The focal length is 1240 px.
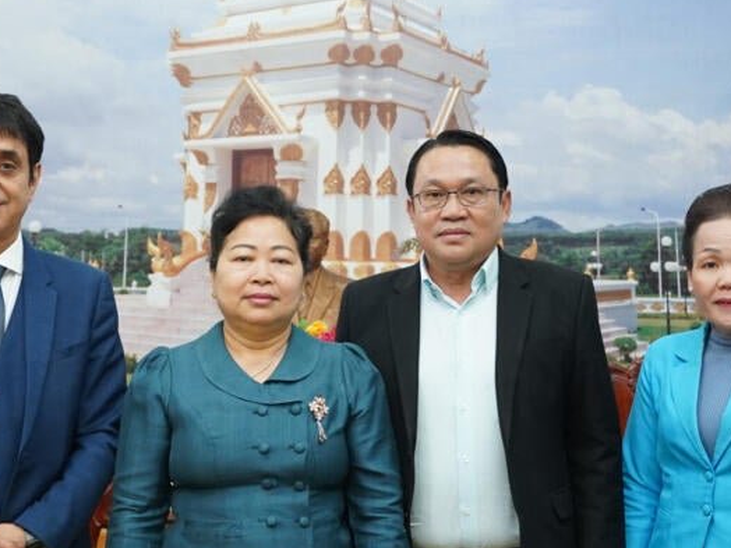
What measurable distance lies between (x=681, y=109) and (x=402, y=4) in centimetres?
99

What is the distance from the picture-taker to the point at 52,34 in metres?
4.10

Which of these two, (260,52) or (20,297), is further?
(260,52)

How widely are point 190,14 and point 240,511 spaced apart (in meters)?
2.46

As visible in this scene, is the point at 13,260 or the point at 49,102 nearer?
the point at 13,260

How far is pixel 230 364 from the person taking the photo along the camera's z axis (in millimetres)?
2151

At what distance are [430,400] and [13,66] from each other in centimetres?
237

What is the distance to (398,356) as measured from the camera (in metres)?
2.33

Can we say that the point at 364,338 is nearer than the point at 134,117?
Yes

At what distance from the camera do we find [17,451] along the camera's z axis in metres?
2.19

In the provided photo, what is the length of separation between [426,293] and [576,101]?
6.32 ft

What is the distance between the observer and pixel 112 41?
13.5 ft

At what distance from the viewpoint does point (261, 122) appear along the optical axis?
13.6ft

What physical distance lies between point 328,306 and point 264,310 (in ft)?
6.38

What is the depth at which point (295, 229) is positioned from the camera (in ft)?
7.20

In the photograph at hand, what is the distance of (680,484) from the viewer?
2.27 m

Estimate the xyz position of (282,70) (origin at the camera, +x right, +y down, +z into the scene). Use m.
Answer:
(-0.28, -0.68, 4.15)

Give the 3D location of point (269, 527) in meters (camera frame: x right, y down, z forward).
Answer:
(-0.16, 0.42, 2.06)

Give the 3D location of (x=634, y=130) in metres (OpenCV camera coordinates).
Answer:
(0.89, -0.48, 4.15)

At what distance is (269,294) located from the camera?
6.99 feet

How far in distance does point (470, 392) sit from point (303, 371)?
35 centimetres
